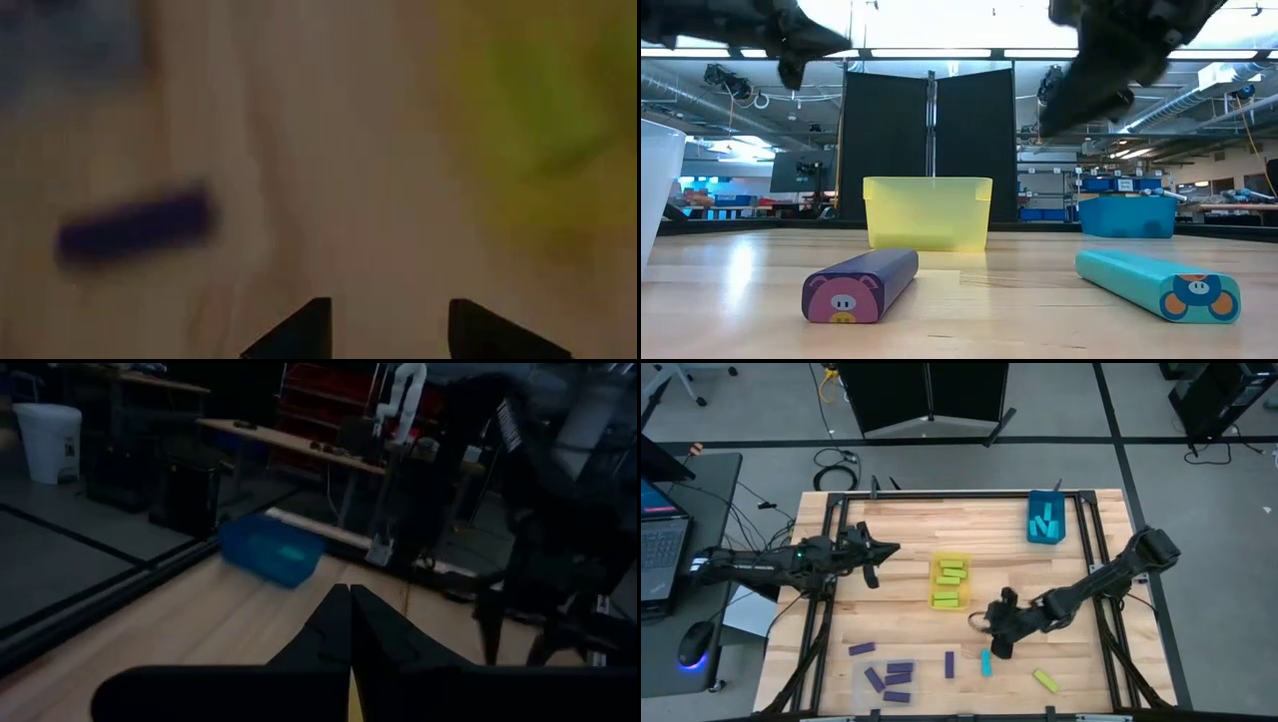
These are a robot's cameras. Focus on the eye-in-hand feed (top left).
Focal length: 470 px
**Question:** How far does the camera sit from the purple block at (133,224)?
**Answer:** 24.8 centimeters, roughly.

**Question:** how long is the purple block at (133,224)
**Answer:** My estimate is 8.6 centimeters.

